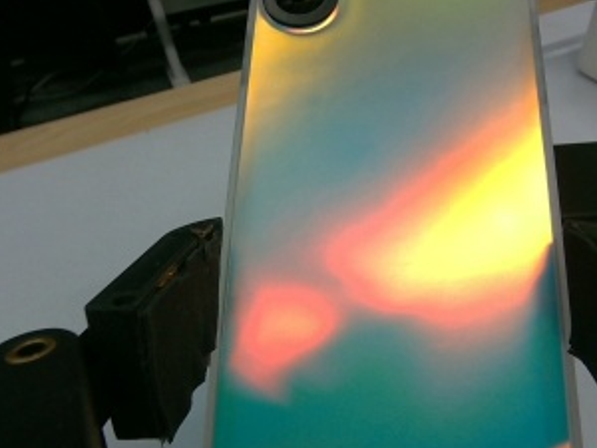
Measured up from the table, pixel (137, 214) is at 0 cm.
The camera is 21 cm above the table.
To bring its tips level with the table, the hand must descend 12 cm.
